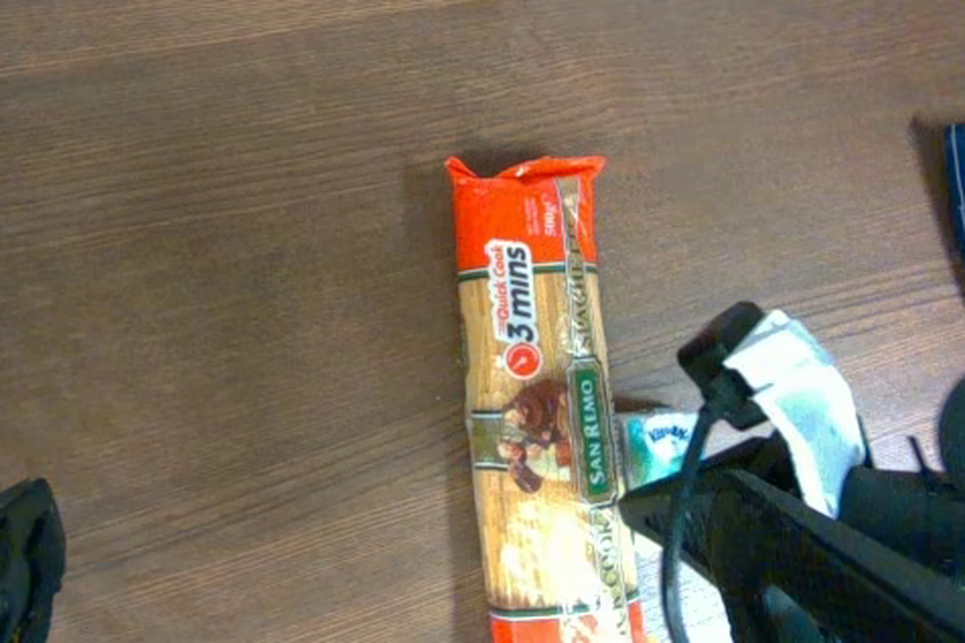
The distance from the fingertips to the long package @ (546, 479) is 27.6 cm.
